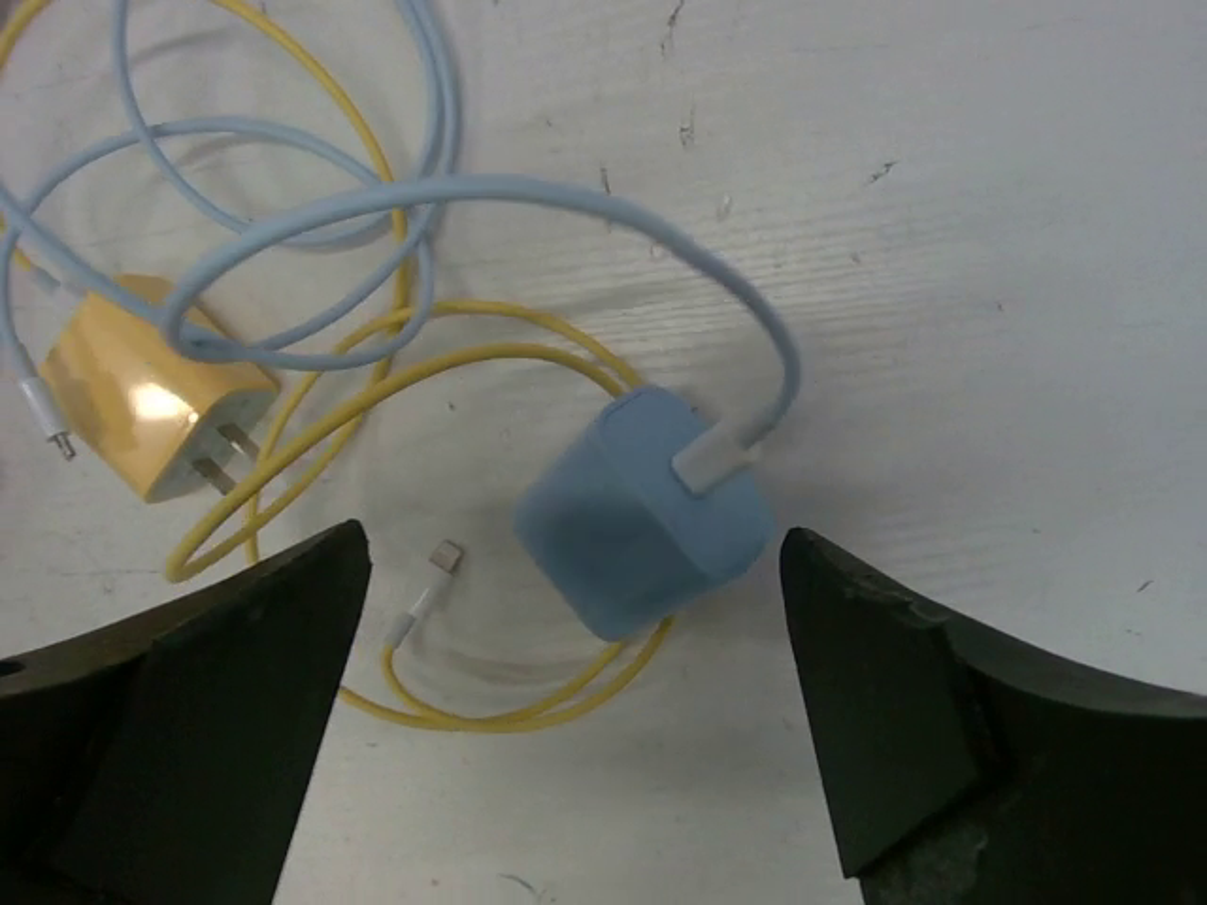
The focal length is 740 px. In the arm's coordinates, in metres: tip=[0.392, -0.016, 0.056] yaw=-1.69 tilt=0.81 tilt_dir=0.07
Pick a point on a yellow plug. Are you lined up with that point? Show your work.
Yellow plug: at (165, 415)
Going straight down, the gripper lands at: (610, 514)
Error right in the image ≈ -0.104 m
Error up in the image ≈ 0.025 m
Image right, in the arm's axes = (cos(yaw), sin(yaw)) = (cos(-1.69), sin(-1.69)) = (-0.119, -0.993)
Image up, in the arm's axes = (-sin(yaw), cos(yaw)) = (0.993, -0.119)
Move = error right × image right + error up × image up = -0.104 × (-0.119, -0.993) + 0.025 × (0.993, -0.119) = (0.037, 0.100) m
New position = tip + move = (0.392, -0.016) + (0.037, 0.100) = (0.429, 0.084) m
Length of the move = √(0.037² + 0.100²) = 0.107 m
Lined up (within 0.02 m)? 0.107 ≥ 0.02, so no
